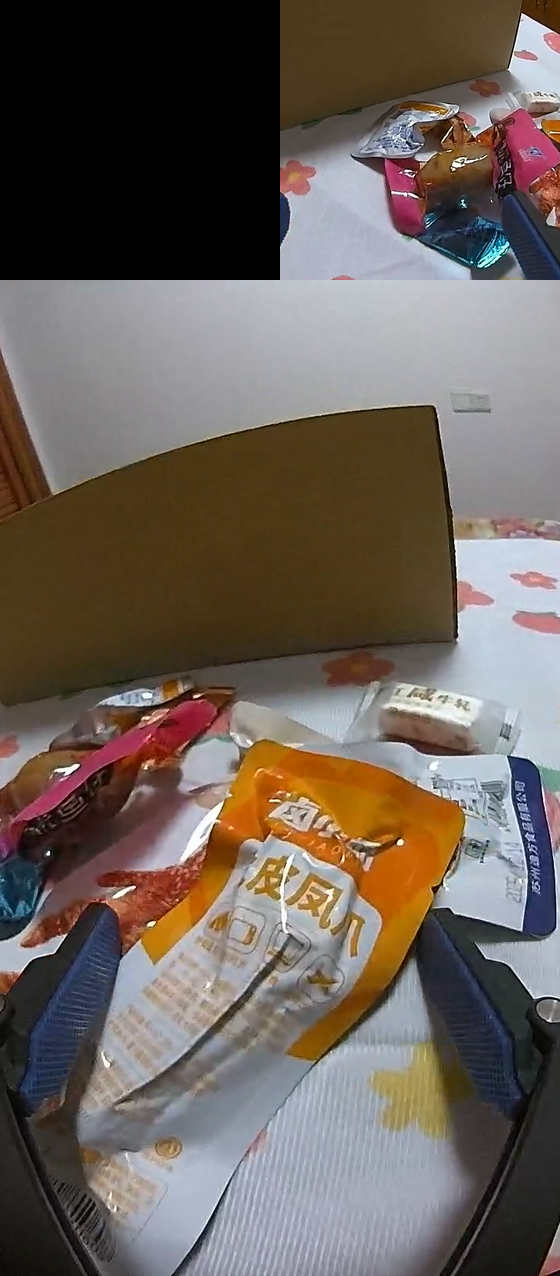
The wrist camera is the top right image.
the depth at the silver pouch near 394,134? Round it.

Roughly 23 centimeters.

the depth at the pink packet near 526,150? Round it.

Roughly 19 centimeters.

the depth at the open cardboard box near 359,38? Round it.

Roughly 23 centimeters.

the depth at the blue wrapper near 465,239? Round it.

Roughly 18 centimeters.

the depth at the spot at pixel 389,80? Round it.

Roughly 28 centimeters.

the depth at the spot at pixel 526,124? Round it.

Roughly 21 centimeters.

